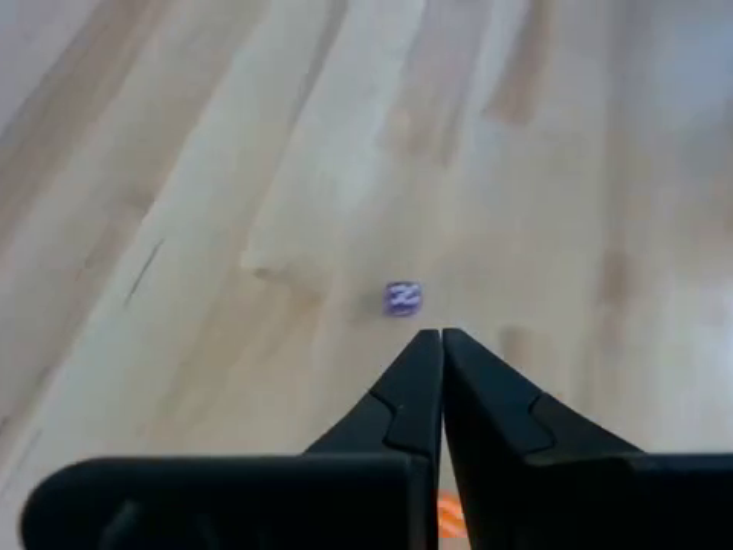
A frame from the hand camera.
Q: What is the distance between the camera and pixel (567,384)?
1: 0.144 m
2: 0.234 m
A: 2
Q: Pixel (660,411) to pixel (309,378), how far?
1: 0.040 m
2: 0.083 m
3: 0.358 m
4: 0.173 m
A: 4
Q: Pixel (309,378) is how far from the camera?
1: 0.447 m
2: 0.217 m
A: 2
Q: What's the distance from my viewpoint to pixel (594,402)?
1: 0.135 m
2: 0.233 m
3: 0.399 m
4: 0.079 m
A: 2
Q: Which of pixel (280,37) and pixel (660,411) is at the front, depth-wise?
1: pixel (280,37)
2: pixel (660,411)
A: 2
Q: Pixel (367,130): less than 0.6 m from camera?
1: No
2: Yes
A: 2
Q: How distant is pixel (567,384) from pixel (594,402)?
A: 0.016 m.
